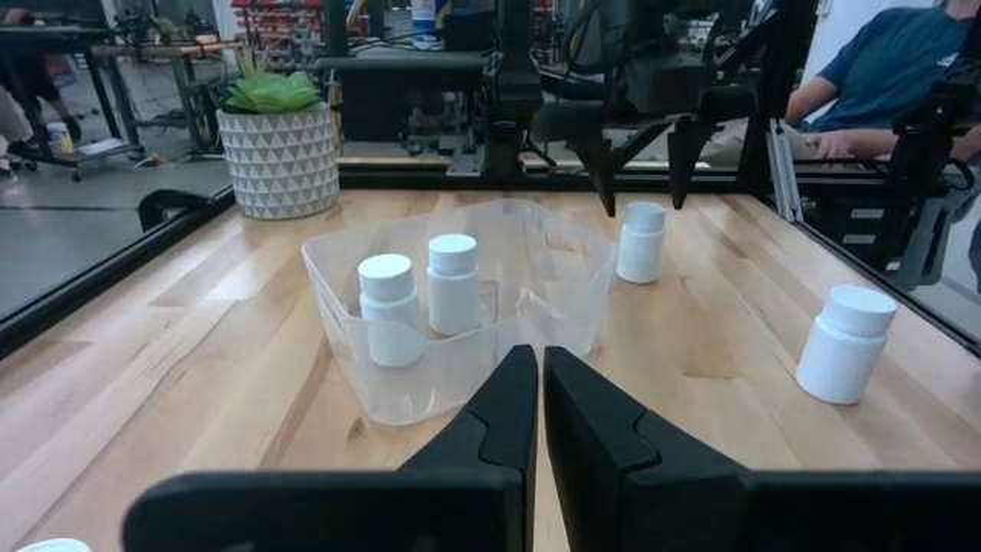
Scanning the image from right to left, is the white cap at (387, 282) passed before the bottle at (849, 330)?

no

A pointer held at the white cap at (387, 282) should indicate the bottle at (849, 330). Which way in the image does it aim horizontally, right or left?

right

